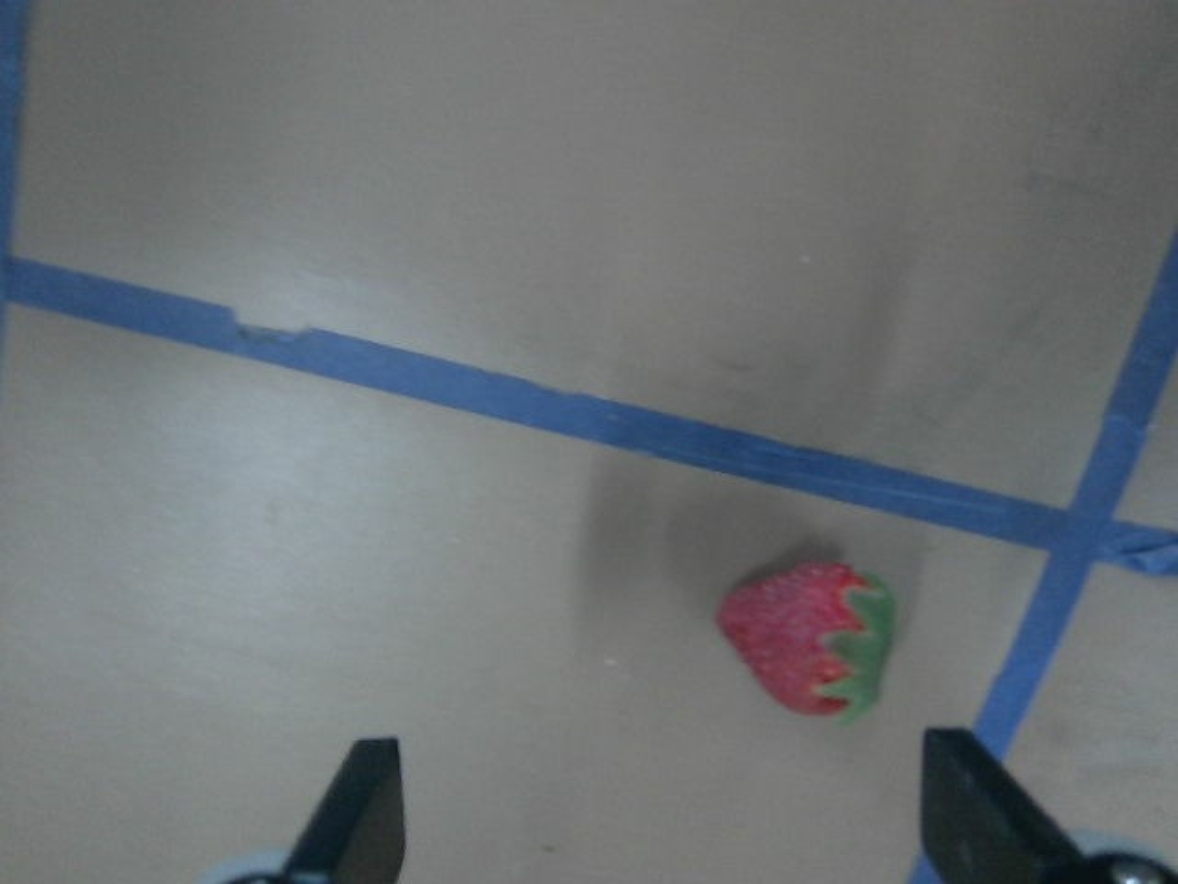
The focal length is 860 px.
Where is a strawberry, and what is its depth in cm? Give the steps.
Pixel: (807, 627)
Endpoints: (718, 611), (886, 655)
Apparent span = √((886 - 718)² + (655 - 611)²) = 174 px
Real span ≈ 3.6 cm
Depth = focal length × real span / apparent span = 860 × 3.6 / 174 = 17.8 cm
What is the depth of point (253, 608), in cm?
19.8
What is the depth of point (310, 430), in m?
0.19
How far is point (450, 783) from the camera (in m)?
0.21
